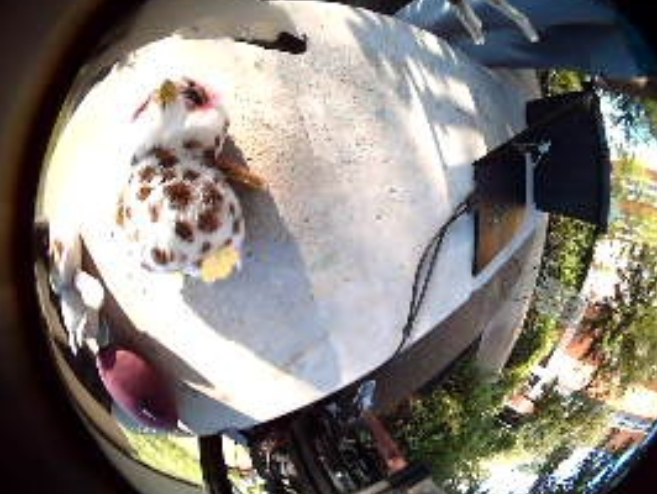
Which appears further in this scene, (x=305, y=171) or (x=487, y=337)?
(x=487, y=337)

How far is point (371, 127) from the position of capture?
0.609 feet

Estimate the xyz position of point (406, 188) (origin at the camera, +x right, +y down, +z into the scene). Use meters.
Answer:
(0.098, -0.075, 0.219)

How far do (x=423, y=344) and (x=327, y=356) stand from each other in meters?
1.253

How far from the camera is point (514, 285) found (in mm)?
1663

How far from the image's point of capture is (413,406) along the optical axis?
1327 mm

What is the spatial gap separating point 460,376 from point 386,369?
1.137 metres

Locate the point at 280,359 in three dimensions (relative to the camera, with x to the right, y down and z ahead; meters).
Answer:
(-0.068, 0.144, 0.222)

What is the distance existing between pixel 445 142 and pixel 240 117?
0.278 metres

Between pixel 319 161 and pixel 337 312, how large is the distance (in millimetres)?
177

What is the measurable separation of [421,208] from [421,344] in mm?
1284

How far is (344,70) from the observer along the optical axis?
16.0cm

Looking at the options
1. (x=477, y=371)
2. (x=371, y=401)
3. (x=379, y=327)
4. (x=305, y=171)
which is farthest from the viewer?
(x=477, y=371)

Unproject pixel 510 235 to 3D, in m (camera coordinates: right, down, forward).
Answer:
(0.485, -0.026, 0.350)

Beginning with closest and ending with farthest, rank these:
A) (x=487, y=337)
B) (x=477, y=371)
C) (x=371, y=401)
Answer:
(x=371, y=401), (x=477, y=371), (x=487, y=337)

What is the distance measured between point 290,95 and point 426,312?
38.3 centimetres

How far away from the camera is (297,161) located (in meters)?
0.174

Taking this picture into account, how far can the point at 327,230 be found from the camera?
20.0cm

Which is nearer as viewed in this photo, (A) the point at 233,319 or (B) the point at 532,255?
(A) the point at 233,319

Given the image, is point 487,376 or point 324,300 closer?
point 324,300

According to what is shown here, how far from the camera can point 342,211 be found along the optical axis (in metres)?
0.200

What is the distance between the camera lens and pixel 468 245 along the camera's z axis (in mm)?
302

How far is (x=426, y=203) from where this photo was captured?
235mm
